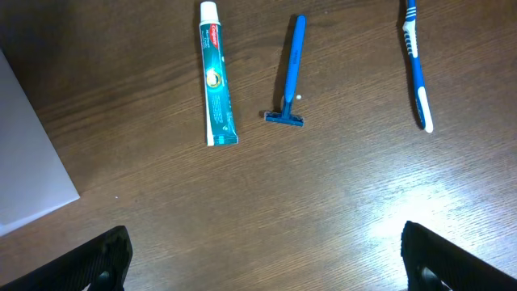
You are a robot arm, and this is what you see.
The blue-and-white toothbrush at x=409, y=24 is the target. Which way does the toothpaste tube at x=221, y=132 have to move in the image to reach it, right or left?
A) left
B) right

B

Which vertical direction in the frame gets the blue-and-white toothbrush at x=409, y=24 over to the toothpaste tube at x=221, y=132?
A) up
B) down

B

